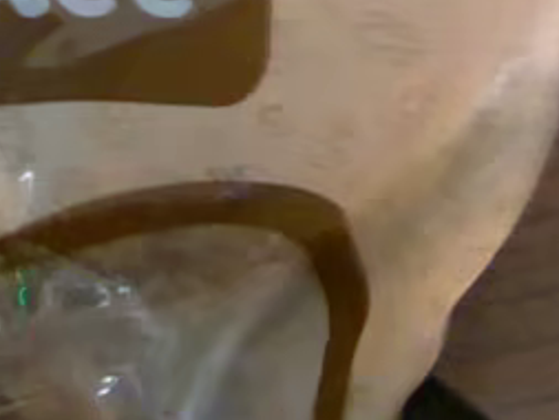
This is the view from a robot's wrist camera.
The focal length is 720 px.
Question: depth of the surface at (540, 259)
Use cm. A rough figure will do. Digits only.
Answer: 11

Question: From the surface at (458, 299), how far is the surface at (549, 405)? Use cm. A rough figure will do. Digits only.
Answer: 2

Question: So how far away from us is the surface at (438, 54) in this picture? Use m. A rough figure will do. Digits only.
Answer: 0.10

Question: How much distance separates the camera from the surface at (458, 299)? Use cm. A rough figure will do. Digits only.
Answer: 11

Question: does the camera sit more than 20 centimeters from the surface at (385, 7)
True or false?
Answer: false

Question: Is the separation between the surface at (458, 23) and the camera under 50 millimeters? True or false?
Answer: false

